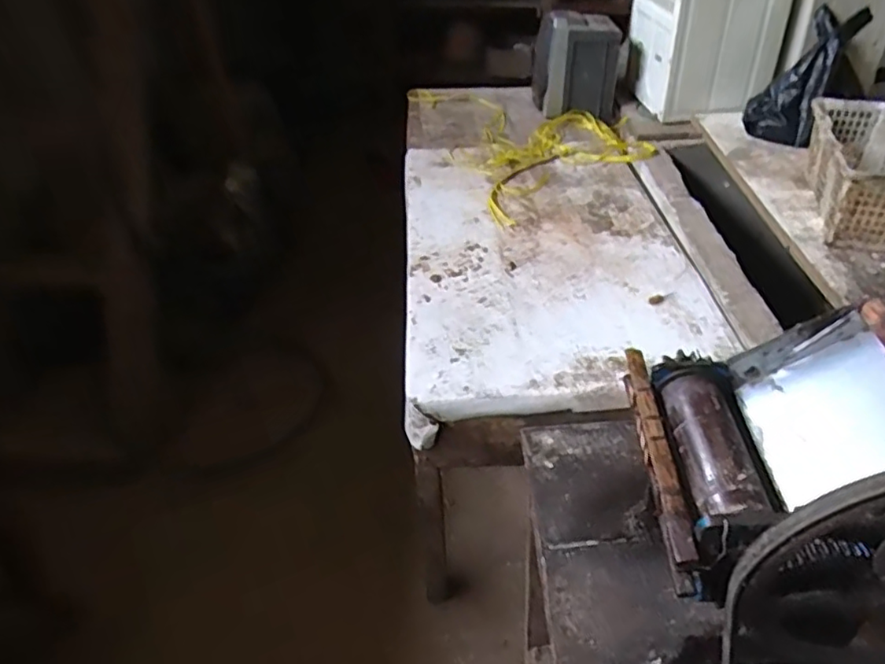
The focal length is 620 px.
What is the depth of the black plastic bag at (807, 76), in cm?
147.3
